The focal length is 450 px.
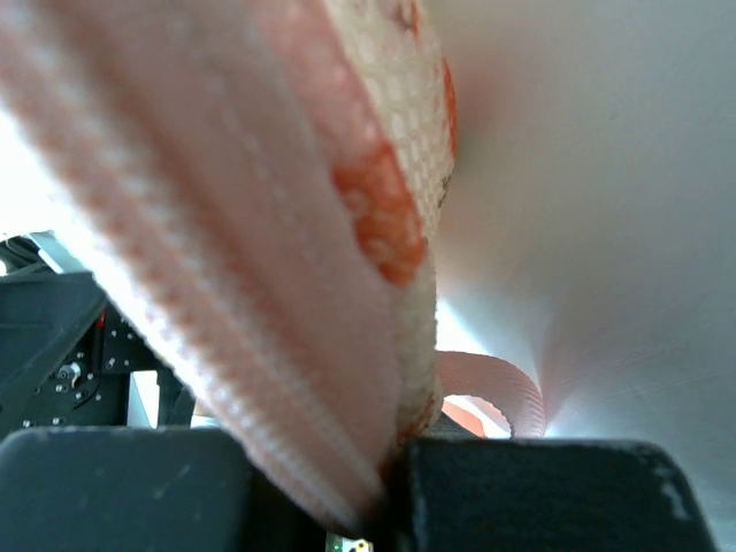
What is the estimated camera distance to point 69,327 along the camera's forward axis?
200 millimetres

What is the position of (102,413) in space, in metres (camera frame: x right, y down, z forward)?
(-0.168, 0.084, 0.282)

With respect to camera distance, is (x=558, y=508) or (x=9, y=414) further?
(x=9, y=414)

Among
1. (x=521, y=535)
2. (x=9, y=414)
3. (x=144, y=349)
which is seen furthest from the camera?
(x=144, y=349)

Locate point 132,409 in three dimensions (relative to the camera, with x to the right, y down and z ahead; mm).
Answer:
(-155, 86, 295)

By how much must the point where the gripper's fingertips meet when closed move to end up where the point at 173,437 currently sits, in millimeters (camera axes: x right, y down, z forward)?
(-11, -8, -115)

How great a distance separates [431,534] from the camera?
0.030 meters

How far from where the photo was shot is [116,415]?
0.291m

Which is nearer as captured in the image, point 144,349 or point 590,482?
point 590,482

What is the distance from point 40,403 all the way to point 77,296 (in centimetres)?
8.6

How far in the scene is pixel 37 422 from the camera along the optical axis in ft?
0.788

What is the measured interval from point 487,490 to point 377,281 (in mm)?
33

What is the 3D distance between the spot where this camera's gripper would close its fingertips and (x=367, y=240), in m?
0.095

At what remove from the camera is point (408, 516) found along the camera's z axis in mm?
35

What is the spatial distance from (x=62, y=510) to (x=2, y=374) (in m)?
0.227

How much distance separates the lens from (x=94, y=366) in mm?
273

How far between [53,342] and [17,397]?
0.115ft

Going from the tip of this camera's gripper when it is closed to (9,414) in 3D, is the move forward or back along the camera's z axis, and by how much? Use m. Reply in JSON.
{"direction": "forward", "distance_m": 0.060}

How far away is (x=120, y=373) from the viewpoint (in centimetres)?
28.4

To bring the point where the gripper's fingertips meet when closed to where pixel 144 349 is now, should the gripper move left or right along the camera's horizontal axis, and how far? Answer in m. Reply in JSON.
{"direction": "left", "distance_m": 0.145}

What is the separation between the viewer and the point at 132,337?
0.292 metres

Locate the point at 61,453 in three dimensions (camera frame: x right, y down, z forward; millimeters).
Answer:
(-23, 13, 33)

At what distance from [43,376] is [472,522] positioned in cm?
24.0

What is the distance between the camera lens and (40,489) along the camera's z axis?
3.1cm

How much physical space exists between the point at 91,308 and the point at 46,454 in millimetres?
196

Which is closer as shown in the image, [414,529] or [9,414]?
[414,529]

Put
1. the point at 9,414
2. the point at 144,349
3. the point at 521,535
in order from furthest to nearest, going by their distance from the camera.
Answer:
the point at 144,349
the point at 9,414
the point at 521,535
